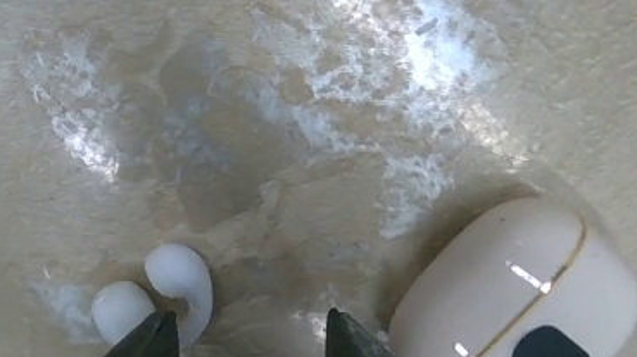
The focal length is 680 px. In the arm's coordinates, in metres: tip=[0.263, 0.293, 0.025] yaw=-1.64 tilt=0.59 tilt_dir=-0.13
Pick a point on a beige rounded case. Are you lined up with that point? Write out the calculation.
Beige rounded case: at (517, 313)
Going straight down, the gripper lands at: (248, 301)
Offset right in the image ≈ 0.056 m
Offset up in the image ≈ 0.006 m
Image right, in the arm's axes = (cos(yaw), sin(yaw)) = (cos(-1.64), sin(-1.64)) = (-0.069, -0.998)
Image up, in the arm's axes = (-sin(yaw), cos(yaw)) = (0.998, -0.069)
Move = offset right · image right + offset up · image up = 0.056 · (-0.069, -0.998) + 0.006 · (0.998, -0.069) = (0.002, -0.056) m
Goal = tip + move = (0.263, 0.293) + (0.002, -0.056) = (0.265, 0.237) m
Distance to move = √(0.002² + (-0.056)²) = 0.056 m
Lined up (within 0.02 m)? 0.056 ≥ 0.02, so no
